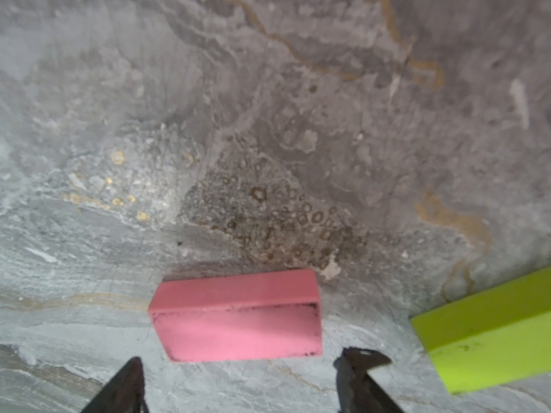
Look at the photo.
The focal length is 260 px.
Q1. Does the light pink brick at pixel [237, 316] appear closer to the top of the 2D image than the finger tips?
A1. Yes.

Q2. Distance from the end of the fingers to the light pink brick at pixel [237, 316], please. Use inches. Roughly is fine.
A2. roughly 1 inch

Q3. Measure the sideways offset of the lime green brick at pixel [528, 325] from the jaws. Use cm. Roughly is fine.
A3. 9 centimetres to the right to line up with the lime green brick at pixel [528, 325].

